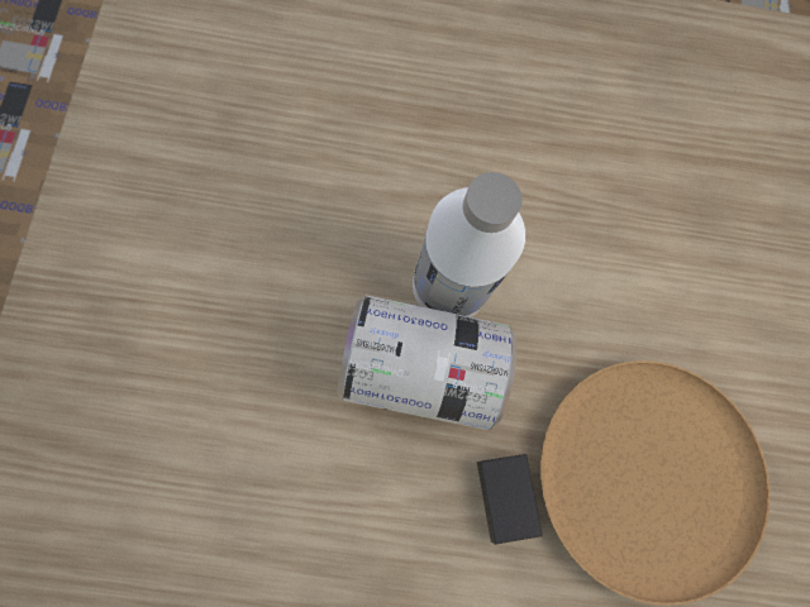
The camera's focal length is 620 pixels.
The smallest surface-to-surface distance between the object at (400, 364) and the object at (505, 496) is 1 inch.
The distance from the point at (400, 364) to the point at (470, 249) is 3 inches.
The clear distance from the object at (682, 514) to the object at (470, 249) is 4 inches.
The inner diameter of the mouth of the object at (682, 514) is 6 inches.
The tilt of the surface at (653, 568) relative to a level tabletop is 0°.
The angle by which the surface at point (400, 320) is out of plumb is 61°.
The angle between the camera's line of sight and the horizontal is 74°.
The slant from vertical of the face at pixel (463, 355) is 87°.
